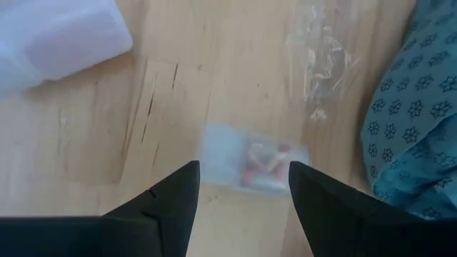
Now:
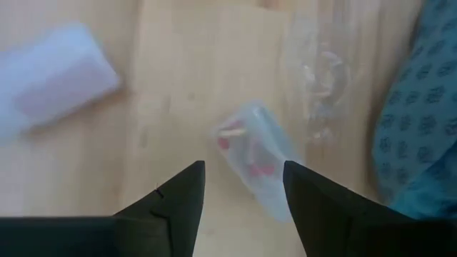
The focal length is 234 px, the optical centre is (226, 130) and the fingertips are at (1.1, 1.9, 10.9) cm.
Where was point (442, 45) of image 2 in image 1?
[434, 38]
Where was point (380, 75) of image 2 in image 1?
[373, 64]
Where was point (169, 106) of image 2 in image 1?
[176, 75]
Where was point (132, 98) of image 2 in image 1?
[140, 63]
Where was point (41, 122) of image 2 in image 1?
[52, 78]
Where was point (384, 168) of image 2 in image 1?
[370, 149]
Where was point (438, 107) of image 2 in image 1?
[425, 93]
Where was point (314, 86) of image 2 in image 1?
[315, 69]
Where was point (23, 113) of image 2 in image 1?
[30, 66]
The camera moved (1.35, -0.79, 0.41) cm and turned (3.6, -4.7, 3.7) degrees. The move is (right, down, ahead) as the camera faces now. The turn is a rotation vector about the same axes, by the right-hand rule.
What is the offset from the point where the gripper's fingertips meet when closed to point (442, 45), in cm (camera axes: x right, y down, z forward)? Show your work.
Match in image 1: (434, 38)
Lens distortion: small
With the camera's turn undone = (434, 38) rotated by (-3.6, 4.7, -3.7) degrees = (459, 34)
Disparity in x = 459 − 442 = 17 px
Pixels from centre = 459 − 226 = 233 px
Depth = (focal length × move right − pixels from centre × move ahead) ÷ disparity = (234 × 1.35 − 233 × 0.41) ÷ 17 = (315.9 − 95.53) ÷ 17 = 220.37 ÷ 17 = 13.0 cm
Right of the camera = (x − centre x) × depth ÷ focal length = (442 − 226) × 13.0 ÷ 234 = 12.0 cm
Down from the camera = (y − centre y) × depth ÷ focal length = (45 − 130) × 13.0 ÷ 234 = -4.7 cm
Offset = (right, down, depth) − fingertips = (12.0, -4.7, 13.0) − (1.1, 1.9, 10.9) = (10.9, -6.6, 2.1) cm
Would the fingertips close on that exact spot? no
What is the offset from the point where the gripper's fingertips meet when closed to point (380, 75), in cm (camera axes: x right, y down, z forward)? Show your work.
Match in image 1: (373, 64)
Lens distortion: small
With the camera's turn undone = (373, 64) rotated by (-3.6, 4.7, -3.7) degrees = (394, 66)
Disparity in x = 394 − 380 = 14 px
Pixels from centre = 394 − 226 = 168 px
Depth = (focal length × move right − pixels from centre × move ahead) ÷ disparity = (234 × 1.35 − 168 × 0.41) ÷ 14 = (315.9 − 68.88) ÷ 14 = 247.02 ÷ 14 = 17.6 cm
Right of the camera = (x − centre x) × depth ÷ focal length = (380 − 226) × 17.6 ÷ 234 = 11.6 cm
Down from the camera = (y − centre y) × depth ÷ focal length = (75 − 130) × 17.6 ÷ 234 = -4.1 cm
Offset = (right, down, depth) − fingertips = (11.6, -4.1, 17.6) − (1.1, 1.9, 10.9) = (10.5, -6.0, 6.7) cm
Would the fingertips close on that exact spot? no
